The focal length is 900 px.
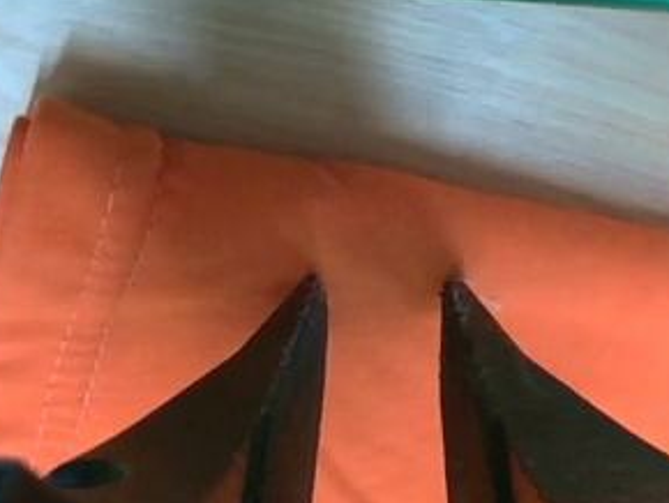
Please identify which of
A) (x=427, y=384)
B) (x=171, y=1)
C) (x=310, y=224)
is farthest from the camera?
(x=427, y=384)

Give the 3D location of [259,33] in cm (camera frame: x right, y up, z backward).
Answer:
(-1.0, 3.1, -12.6)

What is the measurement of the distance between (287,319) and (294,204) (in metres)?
0.024

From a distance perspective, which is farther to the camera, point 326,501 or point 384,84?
point 326,501

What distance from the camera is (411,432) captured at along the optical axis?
171 millimetres

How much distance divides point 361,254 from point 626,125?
48 mm

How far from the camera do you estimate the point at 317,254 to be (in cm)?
14.7

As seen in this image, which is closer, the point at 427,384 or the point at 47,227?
the point at 47,227

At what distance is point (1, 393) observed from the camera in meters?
0.154

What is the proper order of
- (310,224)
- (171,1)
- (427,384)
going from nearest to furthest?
(171,1) < (310,224) < (427,384)

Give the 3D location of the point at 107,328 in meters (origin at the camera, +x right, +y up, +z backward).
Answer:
(-0.037, -0.012, -0.150)

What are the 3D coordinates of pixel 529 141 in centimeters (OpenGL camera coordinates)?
(3.1, 1.7, -14.1)

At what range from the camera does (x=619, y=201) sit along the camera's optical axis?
15.0cm

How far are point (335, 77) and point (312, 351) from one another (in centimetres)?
4.0

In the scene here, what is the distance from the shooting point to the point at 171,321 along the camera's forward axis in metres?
0.150

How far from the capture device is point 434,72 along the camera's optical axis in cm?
13.2

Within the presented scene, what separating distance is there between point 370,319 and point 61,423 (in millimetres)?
56

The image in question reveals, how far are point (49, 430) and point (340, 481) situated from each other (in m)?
0.054

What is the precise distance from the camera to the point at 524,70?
13.4 cm

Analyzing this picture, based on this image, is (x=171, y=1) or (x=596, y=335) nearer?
(x=171, y=1)

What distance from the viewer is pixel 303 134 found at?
0.136 meters

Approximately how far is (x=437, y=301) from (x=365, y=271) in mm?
14

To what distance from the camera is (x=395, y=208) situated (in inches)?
5.65
